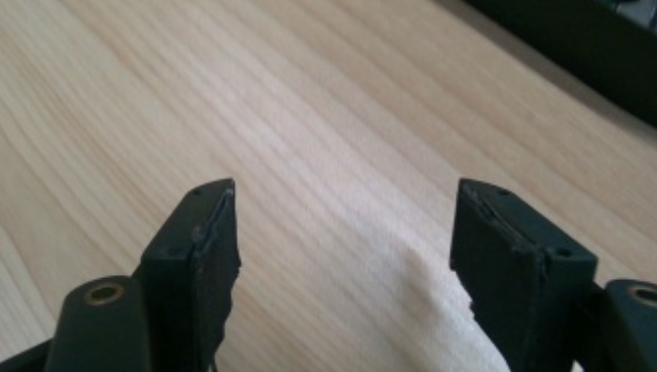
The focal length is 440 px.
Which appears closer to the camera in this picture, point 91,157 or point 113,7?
point 91,157

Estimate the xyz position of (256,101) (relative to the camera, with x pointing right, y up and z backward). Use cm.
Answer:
(-2.6, 3.0, -15.5)

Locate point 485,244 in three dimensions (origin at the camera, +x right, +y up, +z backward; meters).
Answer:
(0.031, -0.011, -0.087)

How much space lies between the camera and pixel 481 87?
0.156m

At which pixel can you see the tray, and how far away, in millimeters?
(587, 37), 143 millimeters

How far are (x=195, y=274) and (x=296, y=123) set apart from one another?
0.300 feet

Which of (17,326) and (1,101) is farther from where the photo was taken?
(1,101)

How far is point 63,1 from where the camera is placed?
0.565 ft

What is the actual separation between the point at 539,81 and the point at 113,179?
0.498ft

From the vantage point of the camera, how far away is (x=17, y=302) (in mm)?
130

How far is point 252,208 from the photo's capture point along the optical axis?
0.461ft

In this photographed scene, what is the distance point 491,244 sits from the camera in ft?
0.277

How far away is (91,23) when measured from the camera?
0.168 meters

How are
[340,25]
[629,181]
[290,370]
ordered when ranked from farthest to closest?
[340,25] → [629,181] → [290,370]

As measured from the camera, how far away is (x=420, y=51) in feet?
0.532

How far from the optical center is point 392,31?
0.543 feet

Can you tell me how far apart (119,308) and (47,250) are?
0.315 ft

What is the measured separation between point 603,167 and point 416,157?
0.198 ft
